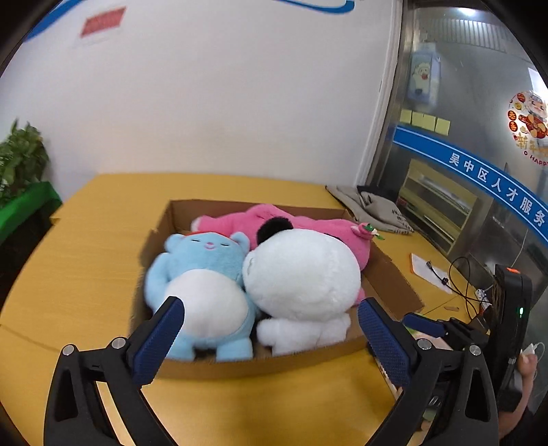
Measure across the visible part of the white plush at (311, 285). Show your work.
True size ≈ 14.2 cm
Edge pixels: (251, 299), (360, 275)
Apparent size = √((360 - 251)² + (299 - 275)²) = 112 px
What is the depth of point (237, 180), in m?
0.84
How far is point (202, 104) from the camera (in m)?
0.68
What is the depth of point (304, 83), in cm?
71.9
